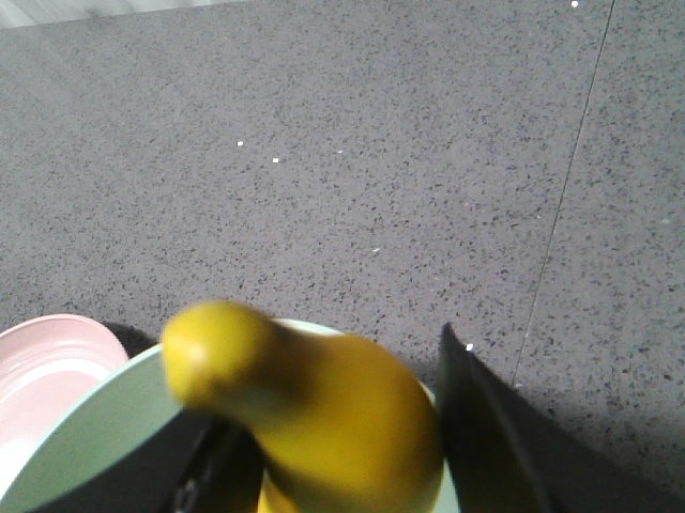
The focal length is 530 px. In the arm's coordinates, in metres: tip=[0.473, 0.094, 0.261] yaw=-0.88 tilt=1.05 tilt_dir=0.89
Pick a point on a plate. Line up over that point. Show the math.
Plate: at (56, 357)
Going straight down, the gripper lands at: (352, 388)
Gap right in the picture ≈ -0.247 m
Gap up in the picture ≈ 0.109 m
Picture right, in the arm's axes = (cos(yaw), sin(yaw)) = (cos(-0.88), sin(-0.88)) = (0.637, -0.771)
Picture up, in the arm's axes = (-sin(yaw), cos(yaw)) = (0.771, 0.637)
Move = gap right × picture right + gap up × picture up = -0.247 × (0.637, -0.771) + 0.109 × (0.771, 0.637) = (-0.073, 0.260) m
Goal = tip + move = (0.473, 0.094) + (-0.073, 0.260) = (0.400, 0.354) m
Distance to move = √((-0.073)² + 0.260²) = 0.270 m
Already lined up (within 0.02 m)? 0.270 ≥ 0.02, so no
